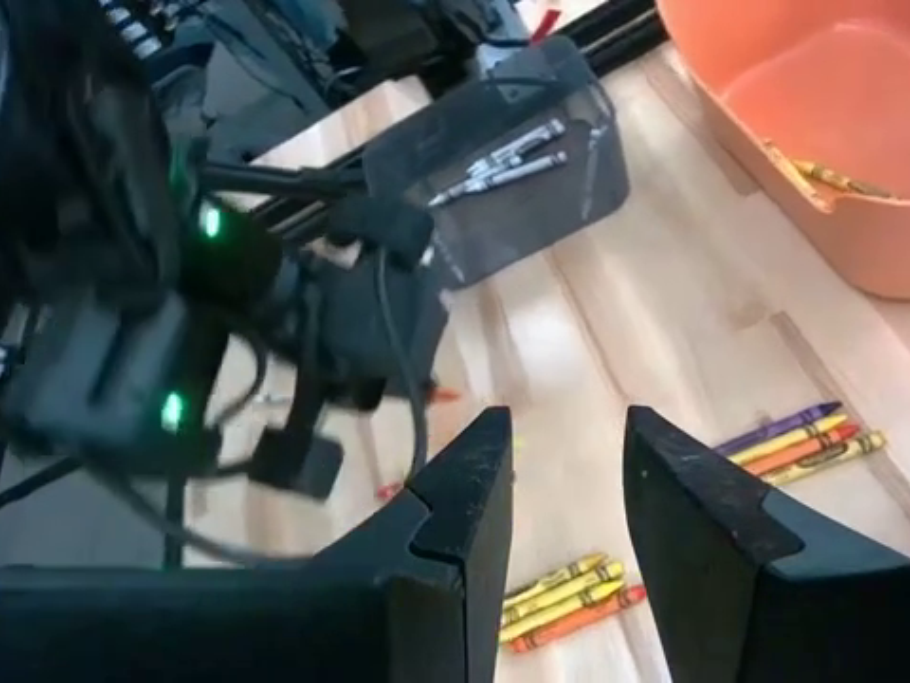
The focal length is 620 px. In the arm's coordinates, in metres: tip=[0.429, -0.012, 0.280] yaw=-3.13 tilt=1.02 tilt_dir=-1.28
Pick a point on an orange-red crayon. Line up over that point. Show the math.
Orange-red crayon: pixel (522, 644)
Spot straight below the gripper: (762, 647)
Gap right in the image ≈ -0.132 m
Gap up in the image ≈ 0.008 m
Image right, in the arm's axes = (cos(yaw), sin(yaw)) = (cos(-3.13), sin(-3.13)) = (-1.000, -0.012)
Image up, in the arm's axes = (-sin(yaw), cos(yaw)) = (0.012, -1.000)
Move = gap right × image right + gap up × image up = -0.132 × (-1.000, -0.012) + 0.008 × (0.012, -1.000) = (0.132, -0.006) m
Goal = tip + move = (0.429, -0.012) + (0.132, -0.006) = (0.561, -0.018) m
Distance to move = √(0.132² + (-0.006)²) = 0.132 m
Lined up already (within 0.02 m)? 0.132 ≥ 0.02, so no
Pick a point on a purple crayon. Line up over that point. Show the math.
Purple crayon: pixel (755, 437)
Spot straight below the gripper: (762, 647)
Gap right in the image ≈ 0.019 m
Gap up in the image ≈ 0.111 m
Image right, in the arm's axes = (cos(yaw), sin(yaw)) = (cos(-3.13), sin(-3.13)) = (-1.000, -0.012)
Image up, in the arm's axes = (-sin(yaw), cos(yaw)) = (0.012, -1.000)
Move = gap right × image right + gap up × image up = 0.019 × (-1.000, -0.012) + 0.111 × (0.012, -1.000) = (-0.018, -0.111) m
Goal = tip + move = (0.429, -0.012) + (-0.018, -0.111) = (0.411, -0.123) m
Distance to move = √((-0.018)² + (-0.111)²) = 0.112 m
Lined up already (within 0.02 m)? 0.112 ≥ 0.02, so no
